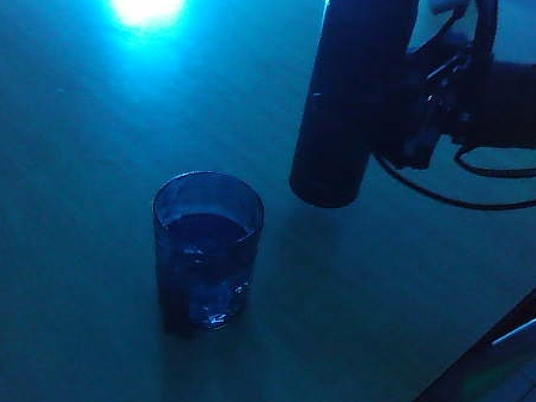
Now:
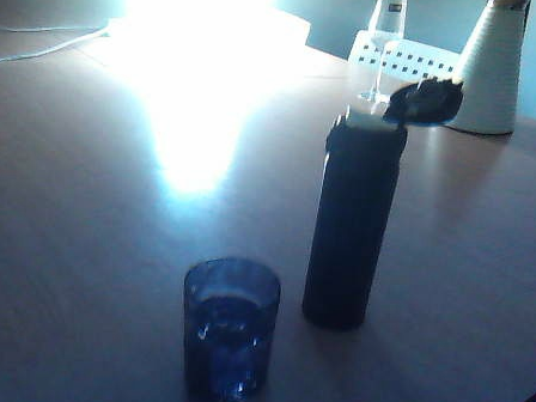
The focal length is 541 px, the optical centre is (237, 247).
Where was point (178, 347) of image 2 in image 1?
[149, 266]
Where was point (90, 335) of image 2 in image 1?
[49, 255]
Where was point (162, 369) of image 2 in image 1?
[133, 293]
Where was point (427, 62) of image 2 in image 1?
out of view
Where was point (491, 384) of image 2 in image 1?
[475, 293]
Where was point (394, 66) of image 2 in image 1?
out of view
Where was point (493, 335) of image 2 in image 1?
[479, 236]
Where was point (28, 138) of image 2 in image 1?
out of view
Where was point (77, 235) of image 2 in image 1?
[20, 125]
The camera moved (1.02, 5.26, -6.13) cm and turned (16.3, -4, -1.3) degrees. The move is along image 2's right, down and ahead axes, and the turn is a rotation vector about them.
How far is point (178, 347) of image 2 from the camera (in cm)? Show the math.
In image 1: (149, 266)
Lens distortion: small
With the camera's turn undone = (149, 266) rotated by (-16.3, 4, 1.3) degrees = (182, 423)
Shift in y = 423 - 347 = 76 px
Pixels from centre = 423 - 247 = 176 px
Depth = (focal length · move down - pixels from centre · move ahead) / shift = (541 · 5.26 - 176 · (-6.13)) / 76 = (2845.66 - (-1078.88)) / 76 = 3924.54 / 76 = 51.6 cm
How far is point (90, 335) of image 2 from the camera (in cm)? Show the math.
In image 1: (49, 255)
Lens distortion: small
With the camera's turn undone = (49, 255) rotated by (-16.3, 4, 1.3) degrees = (81, 408)
Shift in y = 408 - 335 = 73 px
Pixels from centre = 408 - 247 = 161 px
Depth = (focal length · move down - pixels from centre · move ahead) / shift = (541 · 5.26 - 161 · (-6.13)) / 73 = (2845.66 - (-986.93)) / 73 = 3832.59 / 73 = 52.5 cm
